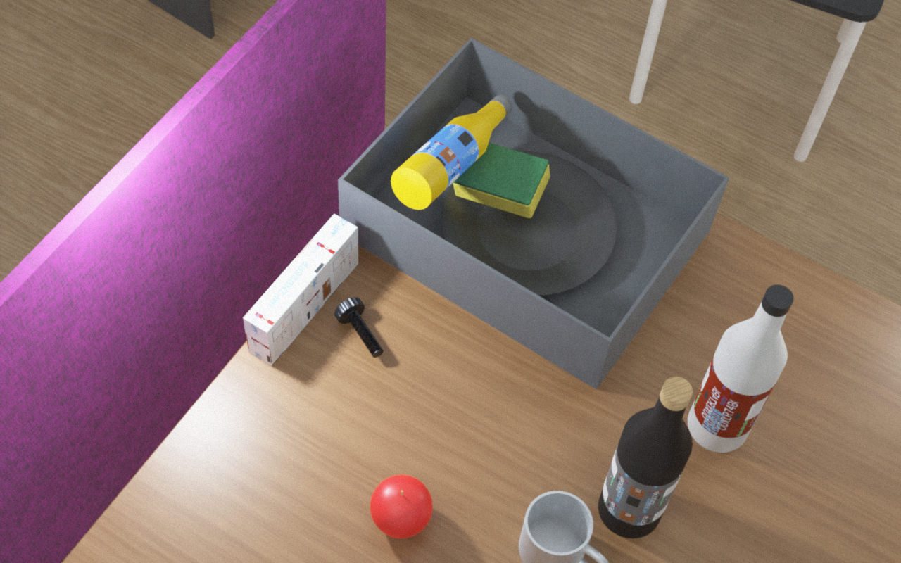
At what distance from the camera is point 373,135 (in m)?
2.15

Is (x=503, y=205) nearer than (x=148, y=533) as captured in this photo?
No

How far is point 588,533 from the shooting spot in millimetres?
1520

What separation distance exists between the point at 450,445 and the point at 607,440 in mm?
193

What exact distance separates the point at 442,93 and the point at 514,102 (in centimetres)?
10.5

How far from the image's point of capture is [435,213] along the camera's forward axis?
71.76 inches

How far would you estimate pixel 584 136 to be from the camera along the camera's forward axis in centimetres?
184.0

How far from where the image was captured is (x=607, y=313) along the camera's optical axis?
1751 millimetres

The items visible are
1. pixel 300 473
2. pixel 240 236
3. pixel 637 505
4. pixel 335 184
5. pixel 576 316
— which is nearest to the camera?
pixel 637 505

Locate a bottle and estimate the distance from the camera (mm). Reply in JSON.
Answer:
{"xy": [647, 464], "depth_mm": 1429}

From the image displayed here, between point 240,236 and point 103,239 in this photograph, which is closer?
point 103,239

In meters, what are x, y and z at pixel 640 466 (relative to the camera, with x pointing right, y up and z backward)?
(0.201, -0.196, -1.434)

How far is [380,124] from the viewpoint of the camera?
2.15 m

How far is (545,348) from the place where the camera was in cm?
169.4

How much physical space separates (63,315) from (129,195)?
0.517 feet

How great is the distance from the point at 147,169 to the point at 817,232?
169.1 centimetres

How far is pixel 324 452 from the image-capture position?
1629 millimetres

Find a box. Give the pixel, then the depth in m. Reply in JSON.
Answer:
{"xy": [301, 290], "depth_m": 1.651}

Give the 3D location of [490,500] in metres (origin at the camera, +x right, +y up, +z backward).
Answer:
(0.048, -0.260, -1.606)
